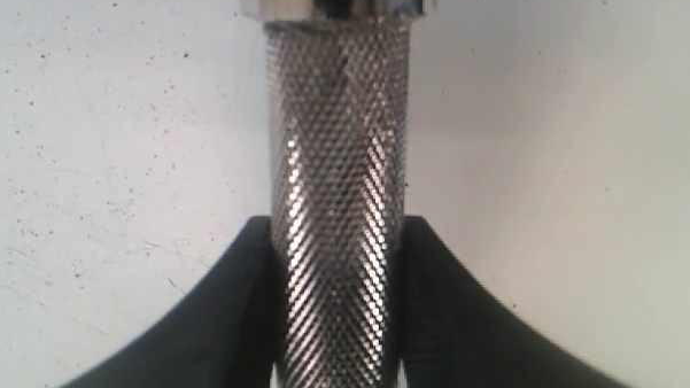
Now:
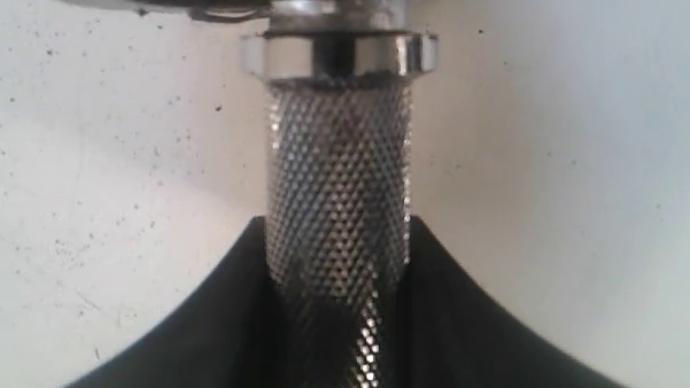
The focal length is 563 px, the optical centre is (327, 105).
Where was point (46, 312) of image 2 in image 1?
[122, 261]
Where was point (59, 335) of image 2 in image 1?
[138, 276]
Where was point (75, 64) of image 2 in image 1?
[66, 59]
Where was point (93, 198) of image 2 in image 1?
[121, 160]
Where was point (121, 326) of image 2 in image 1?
[181, 255]
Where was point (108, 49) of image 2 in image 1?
[85, 37]
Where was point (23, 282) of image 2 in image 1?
[96, 243]
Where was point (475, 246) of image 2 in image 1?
[448, 95]
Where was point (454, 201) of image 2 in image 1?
[414, 62]
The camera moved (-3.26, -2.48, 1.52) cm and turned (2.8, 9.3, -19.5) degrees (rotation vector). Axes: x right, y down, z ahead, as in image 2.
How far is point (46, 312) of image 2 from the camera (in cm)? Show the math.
Same point in image 1: (122, 261)
Lens distortion: small
Corrected for the turn = (122, 261) rotated by (-2.8, -9.3, 19.5) degrees = (-42, 203)
Parallax in y = 203 - 312 = -109 px
Pixels from centre = 203 - 105 = 98 px
Depth = (focal length * move down - pixels from centre * move ahead) / parallax = (563 * (-2.48) - 98 * 1.52) / (-109) = (-1396.24 - 148.96) / (-109) = -1545.2 / (-109) = 14.2 cm
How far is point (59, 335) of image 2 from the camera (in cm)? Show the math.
Same point in image 1: (138, 276)
Lens distortion: small
Corrected for the turn = (138, 276) rotated by (-2.8, -9.3, 19.5) degrees = (-30, 224)
Parallax in y = 224 - 335 = -111 px
Pixels from centre = 224 - 105 = 119 px
Depth = (focal length * move down - pixels from centre * move ahead) / parallax = (563 * (-2.48) - 119 * 1.52) / (-111) = (-1396.24 - 180.88) / (-111) = -1577.12 / (-111) = 14.2 cm
